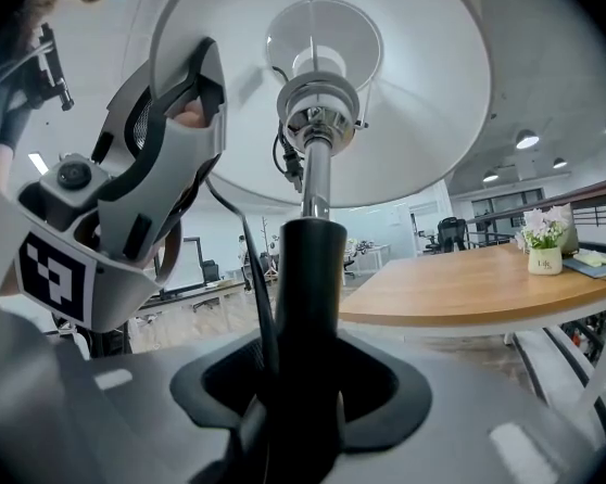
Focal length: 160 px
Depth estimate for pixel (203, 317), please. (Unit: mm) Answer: 2578 mm
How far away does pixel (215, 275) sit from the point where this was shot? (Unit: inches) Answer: 161.9 in
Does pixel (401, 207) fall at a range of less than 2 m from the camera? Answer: nope
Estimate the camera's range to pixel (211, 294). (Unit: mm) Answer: 1253 mm
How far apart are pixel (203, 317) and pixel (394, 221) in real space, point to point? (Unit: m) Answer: 4.732 m
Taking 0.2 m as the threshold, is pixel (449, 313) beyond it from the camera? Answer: yep
